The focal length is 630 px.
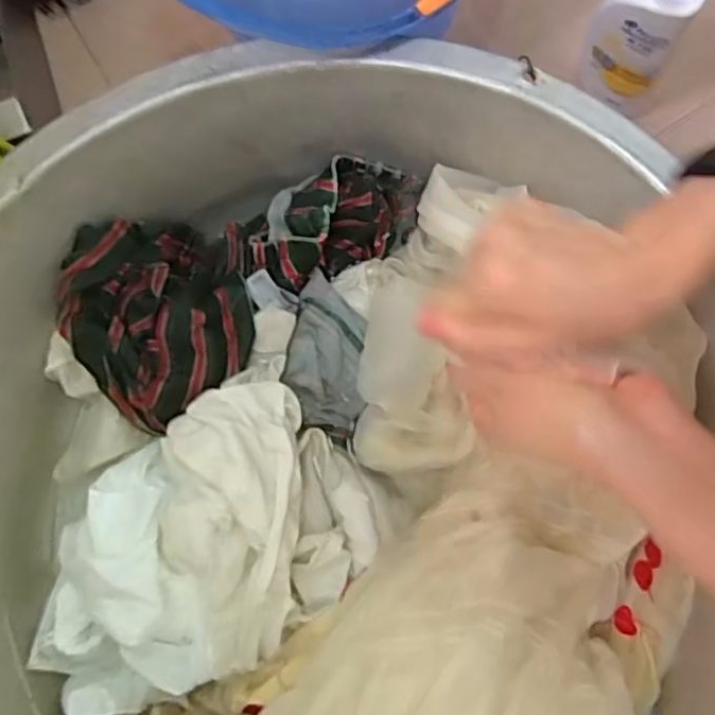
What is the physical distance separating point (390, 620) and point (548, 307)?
0.837 feet

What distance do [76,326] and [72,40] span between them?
0.361m

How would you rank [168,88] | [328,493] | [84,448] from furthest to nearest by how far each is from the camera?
[84,448]
[328,493]
[168,88]

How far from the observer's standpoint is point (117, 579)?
1.607 feet

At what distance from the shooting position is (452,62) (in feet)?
1.452

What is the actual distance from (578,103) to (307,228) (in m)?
0.234

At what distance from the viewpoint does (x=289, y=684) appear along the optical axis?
49.2 cm

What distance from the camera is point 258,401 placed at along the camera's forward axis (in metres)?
0.494

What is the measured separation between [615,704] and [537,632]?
64 mm

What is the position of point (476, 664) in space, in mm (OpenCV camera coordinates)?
(76, 176, 405)

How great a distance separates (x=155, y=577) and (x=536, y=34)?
1.887 feet

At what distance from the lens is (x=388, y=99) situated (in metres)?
0.477

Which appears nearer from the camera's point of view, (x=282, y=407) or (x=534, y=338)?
(x=534, y=338)

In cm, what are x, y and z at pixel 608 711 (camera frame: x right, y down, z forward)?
(16.1, 21.6, 41.8)

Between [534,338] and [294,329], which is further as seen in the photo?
[294,329]

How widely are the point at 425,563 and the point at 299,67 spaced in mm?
364

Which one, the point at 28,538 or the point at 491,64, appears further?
the point at 28,538

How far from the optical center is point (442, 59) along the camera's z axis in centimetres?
44.3

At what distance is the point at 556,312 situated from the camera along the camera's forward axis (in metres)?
0.282

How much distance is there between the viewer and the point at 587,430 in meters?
0.269

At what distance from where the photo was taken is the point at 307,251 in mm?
518

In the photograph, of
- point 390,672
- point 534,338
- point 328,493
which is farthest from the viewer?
point 328,493

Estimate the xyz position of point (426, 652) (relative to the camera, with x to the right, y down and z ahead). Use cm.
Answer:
(4.8, 17.3, 42.0)
